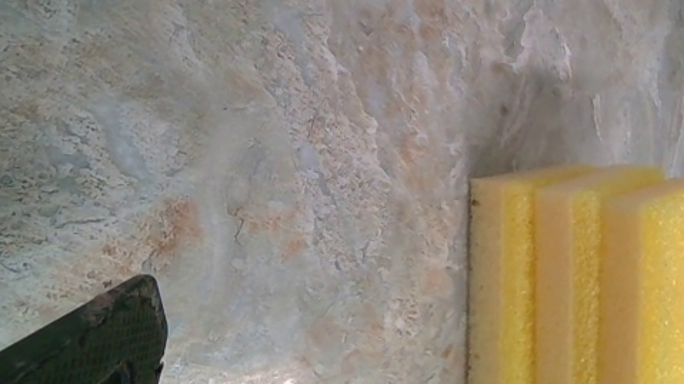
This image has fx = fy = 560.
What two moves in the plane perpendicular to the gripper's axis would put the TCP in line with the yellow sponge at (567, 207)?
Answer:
In gripper coordinates, pointing the fingers straight at the yellow sponge at (567, 207) calls for a shift of 48 mm to the right and 46 mm down.
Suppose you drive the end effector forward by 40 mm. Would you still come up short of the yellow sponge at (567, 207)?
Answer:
Yes
